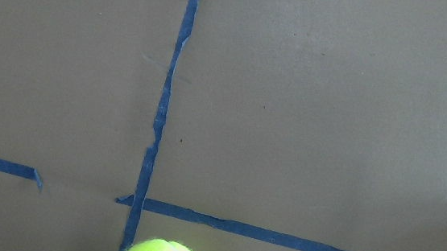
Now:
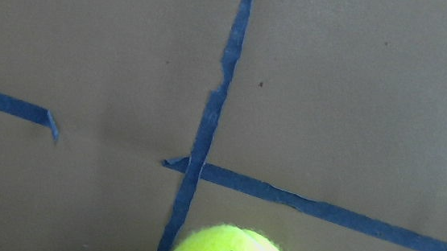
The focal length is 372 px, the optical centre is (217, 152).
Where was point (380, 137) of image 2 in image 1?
[266, 171]
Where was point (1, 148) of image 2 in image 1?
[2, 198]
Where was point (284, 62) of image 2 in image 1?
[196, 124]
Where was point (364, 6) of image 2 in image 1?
[246, 84]
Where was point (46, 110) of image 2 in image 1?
[33, 169]
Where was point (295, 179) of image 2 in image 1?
[209, 205]
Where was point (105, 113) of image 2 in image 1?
[74, 168]
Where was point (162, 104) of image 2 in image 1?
[113, 159]
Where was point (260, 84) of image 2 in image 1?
[180, 141]
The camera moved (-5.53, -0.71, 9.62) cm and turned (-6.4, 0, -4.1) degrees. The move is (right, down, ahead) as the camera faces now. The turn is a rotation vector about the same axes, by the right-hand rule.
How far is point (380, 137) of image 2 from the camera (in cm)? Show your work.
Same point in image 1: (266, 171)
Lens distortion: small
Corrected for the turn = (266, 171) rotated by (6.4, 0, 4.1) degrees = (266, 133)
Shift in x = 266 - 380 = -114 px
Pixels from centre = 266 - 217 = 49 px
Depth = (focal length · move right - pixels from centre · move ahead) / shift = (372 · (-5.53) - 49 · 9.62) / (-114) = (-2057.16 - 471.38) / (-114) = -2528.54 / (-114) = 22.2 cm
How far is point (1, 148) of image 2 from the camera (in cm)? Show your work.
Same point in image 1: (2, 198)
Lens distortion: small
Corrected for the turn = (2, 198) rotated by (6.4, 0, 4.1) degrees = (2, 141)
Shift in y = 141 - 148 = -7 px, too small to triangulate
Depth ≈ 22.5 cm
